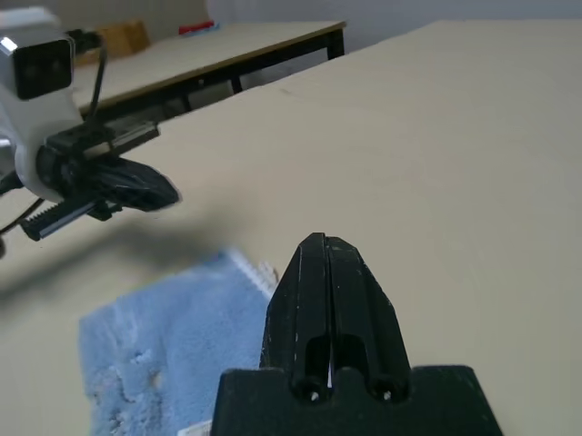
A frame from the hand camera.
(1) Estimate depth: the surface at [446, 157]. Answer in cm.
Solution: Somewhere near 39.0 cm.
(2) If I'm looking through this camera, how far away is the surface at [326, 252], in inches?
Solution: 4.3 in from the camera.
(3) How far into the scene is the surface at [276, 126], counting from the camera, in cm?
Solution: Maybe 55.6 cm.
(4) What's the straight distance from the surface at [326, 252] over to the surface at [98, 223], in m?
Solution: ~0.360 m
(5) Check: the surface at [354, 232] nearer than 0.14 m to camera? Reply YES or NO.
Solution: NO
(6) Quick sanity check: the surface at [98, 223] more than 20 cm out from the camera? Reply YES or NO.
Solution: YES
